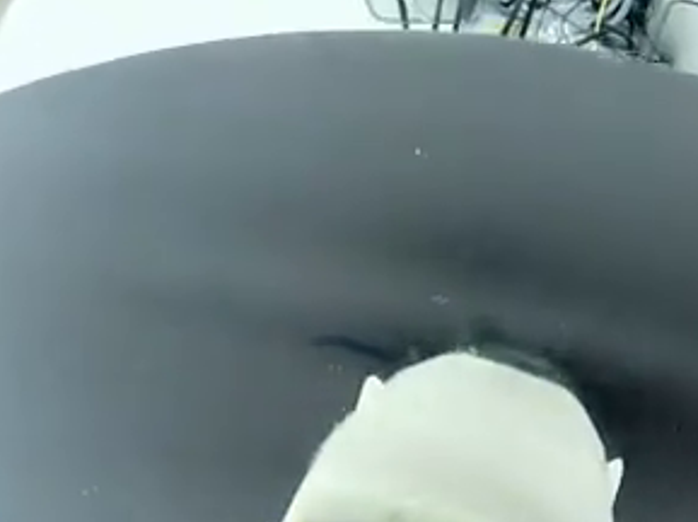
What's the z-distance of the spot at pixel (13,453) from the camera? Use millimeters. Somewhere near 217 millimeters.
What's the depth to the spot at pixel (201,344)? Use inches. 7.7 inches, roughly.
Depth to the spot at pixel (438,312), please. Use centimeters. The spot at pixel (438,312) sits about 17.2 centimeters away.
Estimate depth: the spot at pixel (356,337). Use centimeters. Somewhere near 17.8 centimeters.
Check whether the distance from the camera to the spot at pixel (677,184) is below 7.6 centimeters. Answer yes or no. No
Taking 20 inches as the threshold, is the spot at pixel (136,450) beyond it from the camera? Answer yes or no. No
